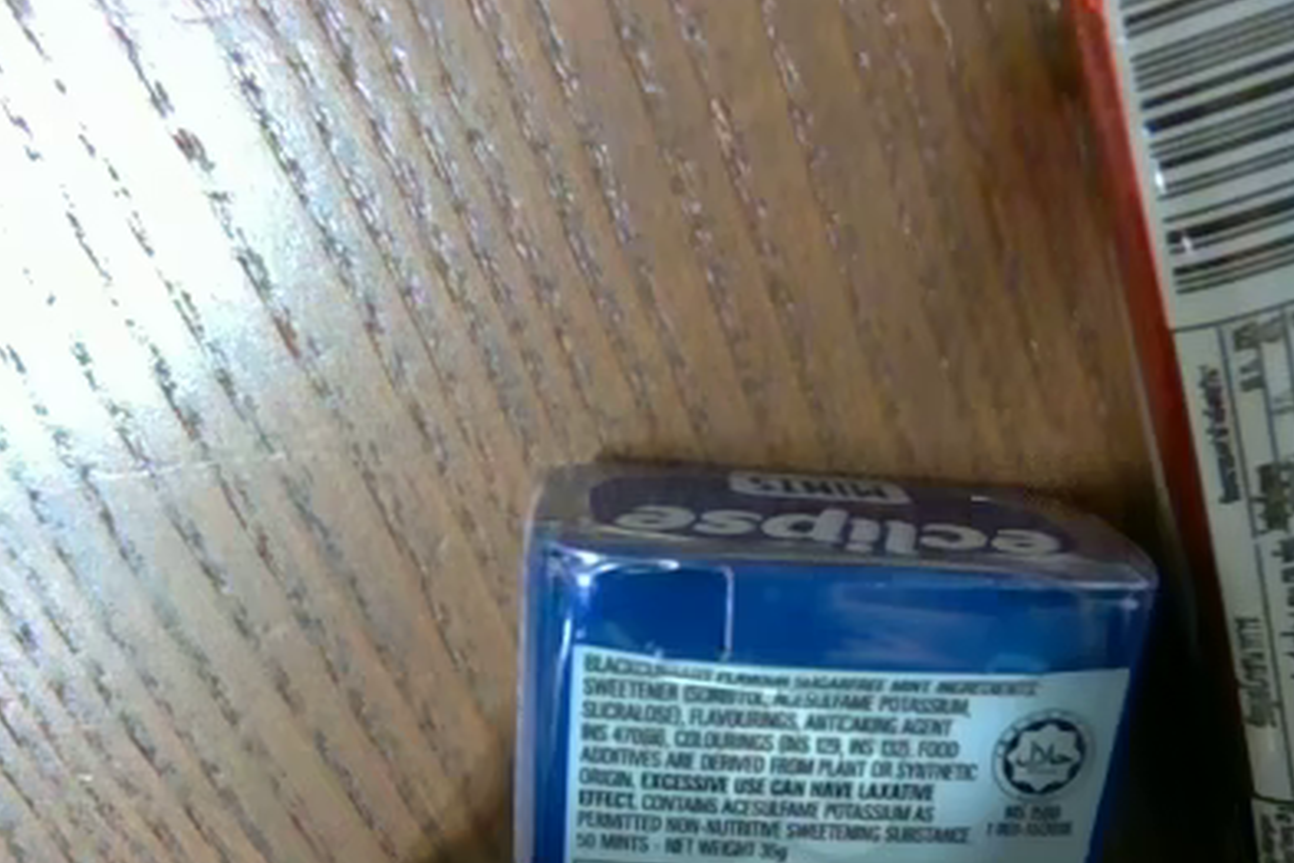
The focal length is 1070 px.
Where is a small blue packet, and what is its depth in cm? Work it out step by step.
Position in the image: (834, 647)
Endpoints: (517, 815), (1093, 845)
Apparent size = √((1093 − 517)² + (845 − 815)²) = 577 px
True size ≈ 3.8 cm
Distance = focal length × true size ÷ apparent size = 1070 × 3.8 ÷ 577 = 7.0 cm
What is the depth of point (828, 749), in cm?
6.6
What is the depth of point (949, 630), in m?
0.07
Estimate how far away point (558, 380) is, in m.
0.08
